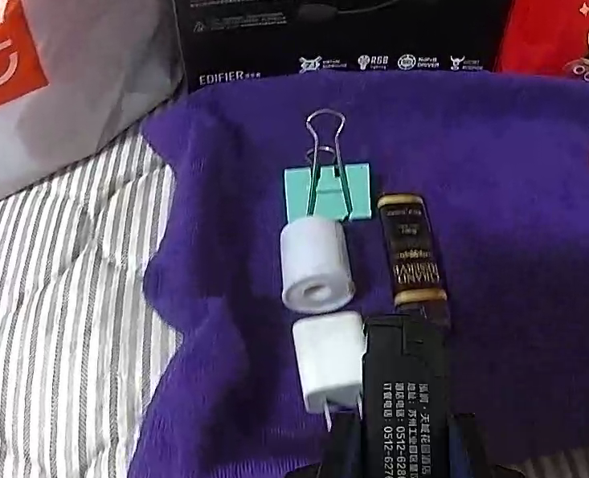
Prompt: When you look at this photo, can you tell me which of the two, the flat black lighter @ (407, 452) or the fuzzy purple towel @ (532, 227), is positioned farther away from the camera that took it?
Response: the fuzzy purple towel

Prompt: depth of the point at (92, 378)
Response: 20.6cm

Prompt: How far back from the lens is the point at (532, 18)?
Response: 26.7cm

